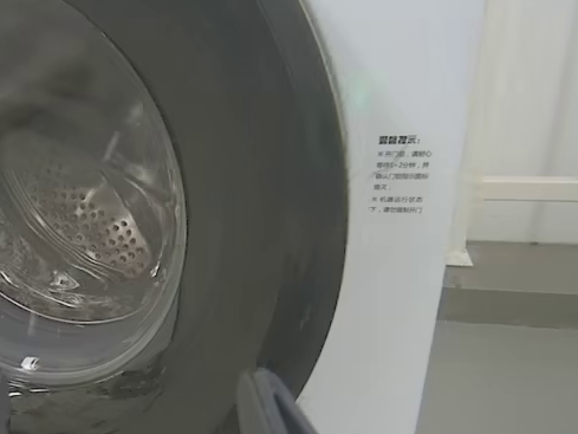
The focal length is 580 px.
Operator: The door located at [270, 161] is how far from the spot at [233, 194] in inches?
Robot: Just about 1.1 inches.
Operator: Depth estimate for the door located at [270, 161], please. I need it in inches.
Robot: The door located at [270, 161] sits about 11.8 inches away.
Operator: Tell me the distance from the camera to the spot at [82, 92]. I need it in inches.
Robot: Looks like 14.9 inches.
